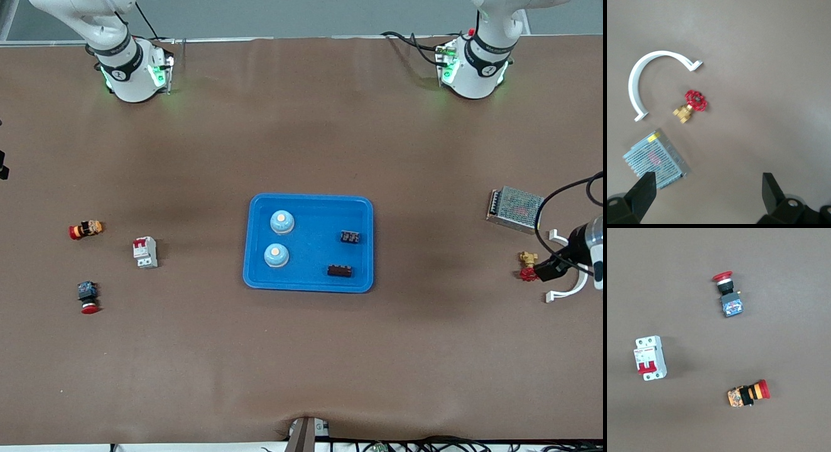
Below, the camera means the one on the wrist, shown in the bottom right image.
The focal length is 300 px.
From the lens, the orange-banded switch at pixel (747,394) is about 56 cm away.
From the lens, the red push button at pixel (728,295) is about 53 cm away.
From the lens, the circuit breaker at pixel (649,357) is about 51 cm away.
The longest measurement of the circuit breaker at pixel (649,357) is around 8 cm.
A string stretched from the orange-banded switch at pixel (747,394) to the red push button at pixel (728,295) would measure 19 cm.
